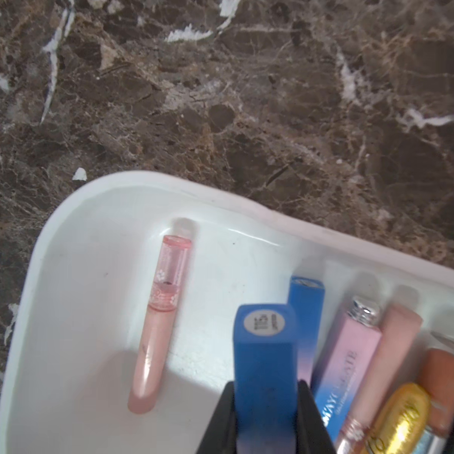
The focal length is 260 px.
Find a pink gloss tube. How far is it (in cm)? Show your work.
Location: (176, 244)
Opposite edges: (138, 413), (178, 236)
Size in pixels = √((178 − 138)² + (413 − 236)²) = 181 px
True size ≈ 10.6 cm
Depth = focal length × true size ÷ size in pixels = 260 × 10.6 ÷ 181 = 15.2 cm
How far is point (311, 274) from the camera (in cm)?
15.3
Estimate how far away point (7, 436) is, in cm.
11.1
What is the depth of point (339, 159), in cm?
15.2
